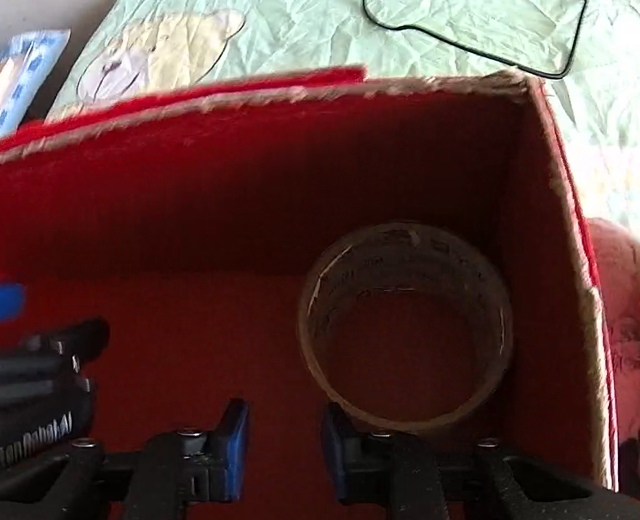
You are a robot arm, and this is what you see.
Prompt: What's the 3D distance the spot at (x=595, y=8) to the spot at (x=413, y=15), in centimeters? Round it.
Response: approx. 16 cm

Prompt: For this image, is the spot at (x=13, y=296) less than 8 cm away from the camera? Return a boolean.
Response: false

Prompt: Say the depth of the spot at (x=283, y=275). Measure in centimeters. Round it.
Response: approx. 25 cm

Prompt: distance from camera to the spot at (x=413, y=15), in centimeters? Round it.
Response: approx. 34 cm

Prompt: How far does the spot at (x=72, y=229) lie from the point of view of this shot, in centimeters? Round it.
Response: approx. 21 cm

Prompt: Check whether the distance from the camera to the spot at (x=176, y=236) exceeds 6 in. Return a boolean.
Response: true

